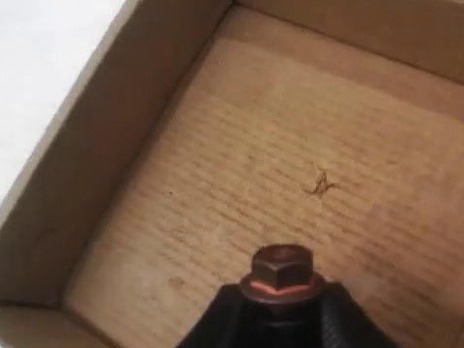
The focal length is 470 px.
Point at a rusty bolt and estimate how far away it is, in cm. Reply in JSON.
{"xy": [282, 266], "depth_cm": 10.1}
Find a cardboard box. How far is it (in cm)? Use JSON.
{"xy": [435, 99], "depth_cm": 18.0}
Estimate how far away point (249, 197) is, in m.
0.191
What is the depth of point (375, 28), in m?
0.178
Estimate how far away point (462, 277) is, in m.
0.162
